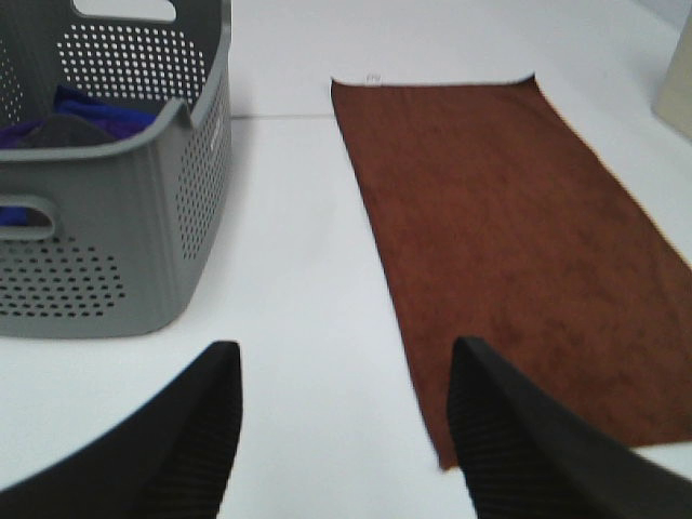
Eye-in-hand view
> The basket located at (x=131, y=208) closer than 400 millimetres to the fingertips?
Yes.
